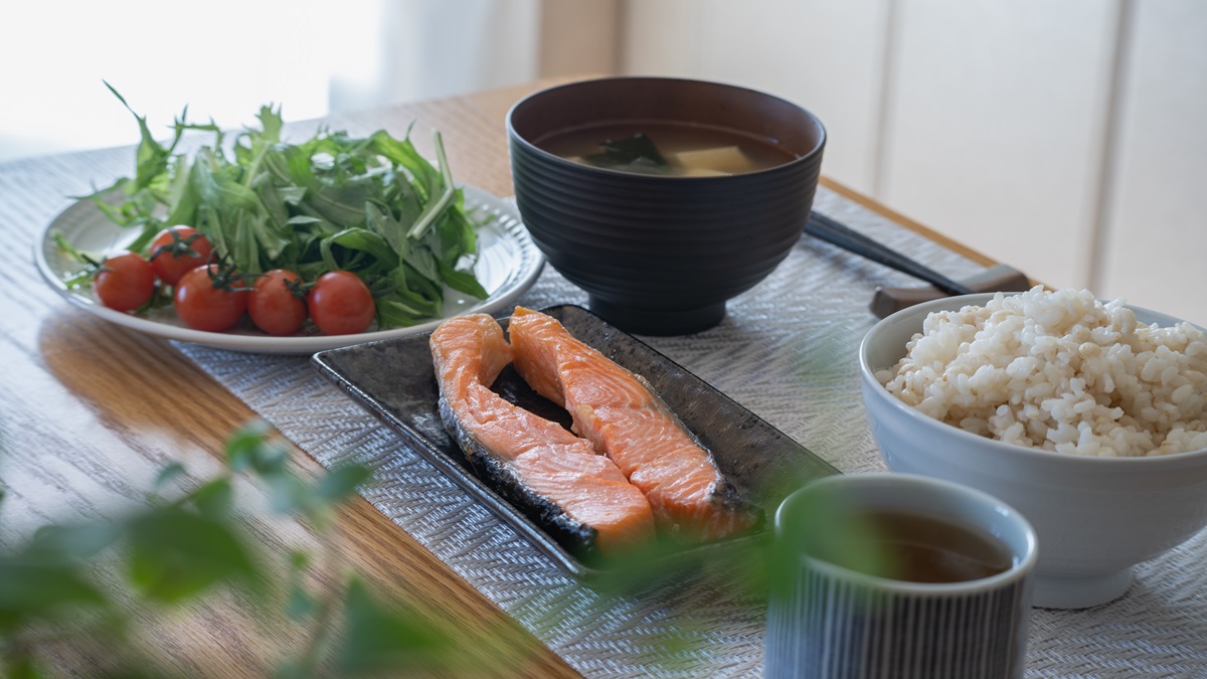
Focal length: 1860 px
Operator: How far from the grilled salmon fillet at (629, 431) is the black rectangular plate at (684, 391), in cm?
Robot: Estimated: 5.2 centimeters.
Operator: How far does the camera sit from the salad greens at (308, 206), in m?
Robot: Roughly 0.811 meters.
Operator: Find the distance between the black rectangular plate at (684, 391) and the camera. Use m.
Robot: It's 0.693 meters away.
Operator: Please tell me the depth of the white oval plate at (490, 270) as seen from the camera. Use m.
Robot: Depth: 0.828 meters.
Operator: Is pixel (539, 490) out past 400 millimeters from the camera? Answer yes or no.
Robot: yes
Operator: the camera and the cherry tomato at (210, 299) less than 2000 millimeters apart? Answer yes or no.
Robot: yes
